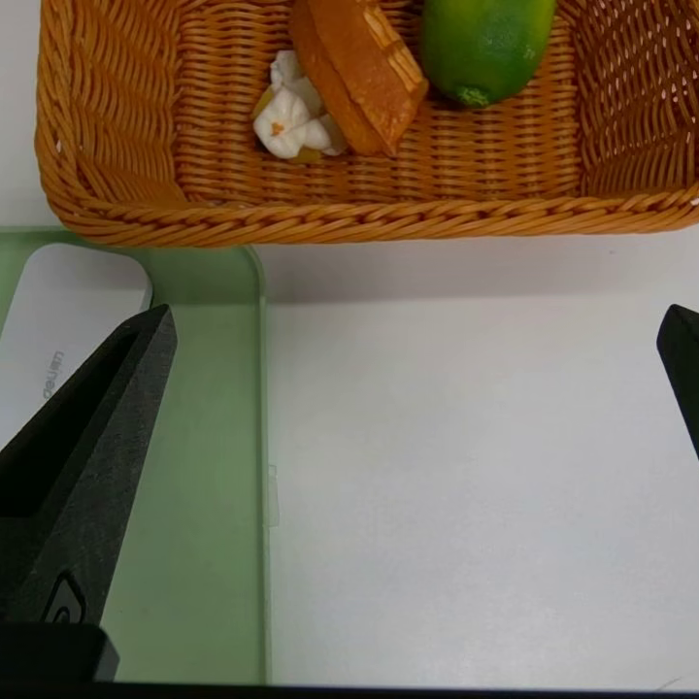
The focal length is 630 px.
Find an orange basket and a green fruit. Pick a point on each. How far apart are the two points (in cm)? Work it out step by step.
Orange basket: at (599, 156), depth: about 33.6 cm
Green fruit: at (482, 35), depth: about 29.2 cm
Gap in the image plane: about 8.3 cm
Depth gap = 33.6 - 29.2 = 4.4 cm
Distance = sqrt(gap in the image plane^2 + depth gap^2) = sqrt(8.3^2 + 4.4^2) = 9.4 cm
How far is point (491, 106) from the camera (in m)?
0.350
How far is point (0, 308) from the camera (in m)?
0.330
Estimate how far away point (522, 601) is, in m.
0.322
